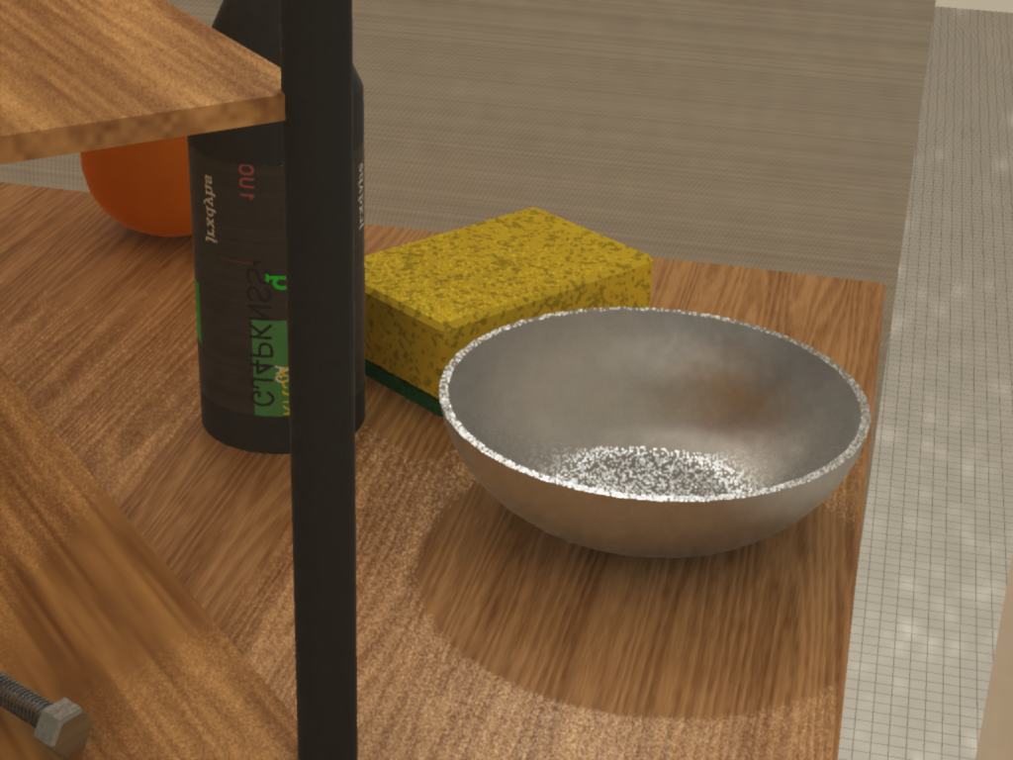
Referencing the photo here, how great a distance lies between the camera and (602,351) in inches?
25.53

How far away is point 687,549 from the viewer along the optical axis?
0.55m

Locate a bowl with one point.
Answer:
(653,427)

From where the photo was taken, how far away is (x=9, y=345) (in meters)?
0.70

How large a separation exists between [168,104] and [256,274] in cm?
22.3

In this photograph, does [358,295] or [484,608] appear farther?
[358,295]

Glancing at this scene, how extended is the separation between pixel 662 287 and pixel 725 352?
0.443 ft

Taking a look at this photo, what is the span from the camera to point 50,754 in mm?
468

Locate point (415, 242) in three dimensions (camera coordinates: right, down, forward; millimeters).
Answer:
(-36, -54, 712)

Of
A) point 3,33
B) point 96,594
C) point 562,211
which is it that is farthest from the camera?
point 562,211

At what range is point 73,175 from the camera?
1220 mm

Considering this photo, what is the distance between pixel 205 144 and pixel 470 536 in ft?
0.51

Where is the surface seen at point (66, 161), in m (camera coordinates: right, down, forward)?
(-0.298, -0.148, 1.217)

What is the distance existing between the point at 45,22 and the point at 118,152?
0.34 m

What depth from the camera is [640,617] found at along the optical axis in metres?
0.55

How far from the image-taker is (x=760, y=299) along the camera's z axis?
76.6cm

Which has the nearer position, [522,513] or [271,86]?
[271,86]

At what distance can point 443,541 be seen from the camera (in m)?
0.58
